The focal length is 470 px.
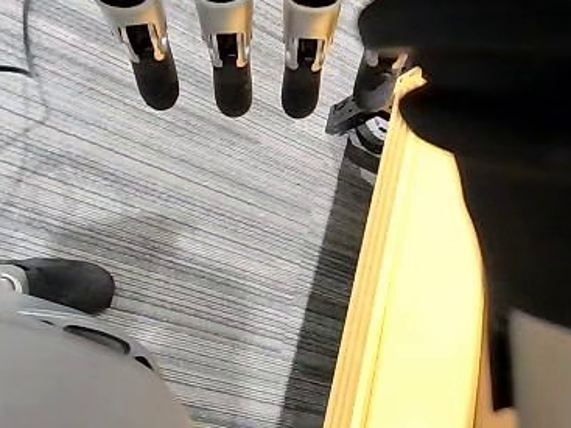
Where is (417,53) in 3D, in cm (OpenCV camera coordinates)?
(1.7, -2.1, 6.1)

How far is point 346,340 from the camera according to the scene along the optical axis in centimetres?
53.9

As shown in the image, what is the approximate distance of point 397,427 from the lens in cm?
50.4

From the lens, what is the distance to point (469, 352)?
556 millimetres

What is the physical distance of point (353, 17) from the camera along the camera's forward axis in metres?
0.81

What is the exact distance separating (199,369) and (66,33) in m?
0.46

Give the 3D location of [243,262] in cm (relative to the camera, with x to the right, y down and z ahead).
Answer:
(-5.9, 6.6, 65.6)

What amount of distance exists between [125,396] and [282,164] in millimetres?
570

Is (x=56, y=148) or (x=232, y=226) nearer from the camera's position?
(x=56, y=148)

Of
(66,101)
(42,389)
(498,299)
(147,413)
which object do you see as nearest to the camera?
(498,299)

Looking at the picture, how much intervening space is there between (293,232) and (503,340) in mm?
631

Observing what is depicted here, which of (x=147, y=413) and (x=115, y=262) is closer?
(x=147, y=413)

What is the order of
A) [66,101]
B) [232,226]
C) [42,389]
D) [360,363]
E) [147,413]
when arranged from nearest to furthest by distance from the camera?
[42,389] < [147,413] < [360,363] < [66,101] < [232,226]

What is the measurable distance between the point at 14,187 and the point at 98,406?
0.48 meters

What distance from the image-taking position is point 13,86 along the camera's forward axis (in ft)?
1.75

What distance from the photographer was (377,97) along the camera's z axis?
0.509 feet

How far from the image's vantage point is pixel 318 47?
0.16 meters

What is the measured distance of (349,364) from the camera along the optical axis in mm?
521

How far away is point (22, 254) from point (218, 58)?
455 millimetres

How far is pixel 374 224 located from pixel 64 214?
0.37 metres

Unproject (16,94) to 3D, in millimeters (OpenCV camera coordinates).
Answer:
(-321, -143, 536)

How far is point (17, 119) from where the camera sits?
0.53m

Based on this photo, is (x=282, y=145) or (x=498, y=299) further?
(x=282, y=145)
